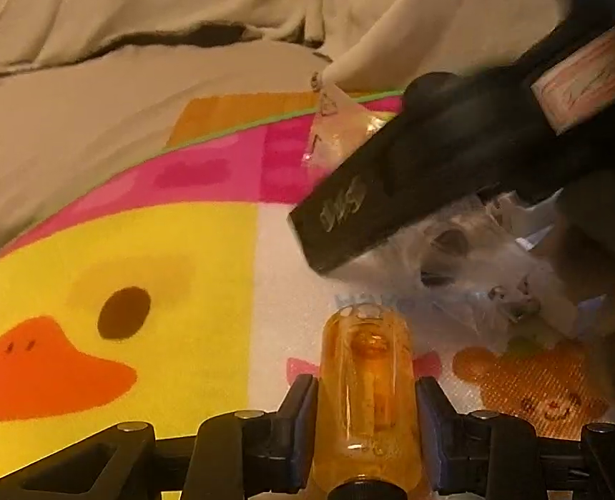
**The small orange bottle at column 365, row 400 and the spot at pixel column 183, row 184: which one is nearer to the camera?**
small orange bottle at column 365, row 400

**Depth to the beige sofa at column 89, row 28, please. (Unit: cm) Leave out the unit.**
92.3

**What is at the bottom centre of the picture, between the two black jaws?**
It is a small see-through orange bottle.

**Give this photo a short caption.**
Gripper at work over a cartoon mat

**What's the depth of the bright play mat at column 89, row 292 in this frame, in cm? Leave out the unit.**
22.0

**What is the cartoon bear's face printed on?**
The colourful mat

